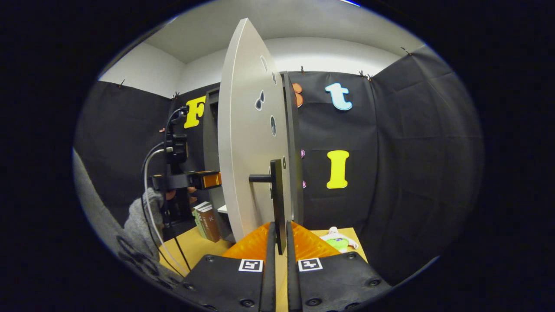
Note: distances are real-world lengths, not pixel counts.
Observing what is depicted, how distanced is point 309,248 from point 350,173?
0.95 metres

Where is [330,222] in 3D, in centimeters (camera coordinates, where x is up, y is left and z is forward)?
(-55.7, -40.5, 92.4)

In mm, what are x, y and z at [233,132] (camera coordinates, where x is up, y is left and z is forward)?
(29, 42, 125)

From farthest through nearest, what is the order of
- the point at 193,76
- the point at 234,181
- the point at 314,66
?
the point at 193,76 → the point at 314,66 → the point at 234,181

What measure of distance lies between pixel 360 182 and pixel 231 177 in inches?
40.01

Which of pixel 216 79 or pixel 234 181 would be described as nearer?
pixel 234 181

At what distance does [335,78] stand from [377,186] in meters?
1.02

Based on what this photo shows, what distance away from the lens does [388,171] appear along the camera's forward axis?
740 millimetres

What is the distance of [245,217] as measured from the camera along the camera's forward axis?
5.01 inches

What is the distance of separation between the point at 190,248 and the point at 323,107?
1384 mm

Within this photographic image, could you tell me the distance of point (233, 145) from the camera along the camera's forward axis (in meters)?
0.12

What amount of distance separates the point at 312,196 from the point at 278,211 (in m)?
0.87

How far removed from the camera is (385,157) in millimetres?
775

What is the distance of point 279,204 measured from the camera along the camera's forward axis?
5.24 inches

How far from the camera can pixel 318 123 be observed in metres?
0.91

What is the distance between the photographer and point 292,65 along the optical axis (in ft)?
3.11

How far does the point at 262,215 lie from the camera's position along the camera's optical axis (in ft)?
0.55

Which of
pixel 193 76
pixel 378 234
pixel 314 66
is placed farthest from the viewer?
pixel 193 76

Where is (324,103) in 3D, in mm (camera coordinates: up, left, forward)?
(460, -335, 898)

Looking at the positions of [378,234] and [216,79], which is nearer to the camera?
[378,234]

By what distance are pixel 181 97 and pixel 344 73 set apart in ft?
5.15

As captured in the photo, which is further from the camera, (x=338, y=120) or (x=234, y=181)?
(x=338, y=120)

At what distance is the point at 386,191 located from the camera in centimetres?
74.5
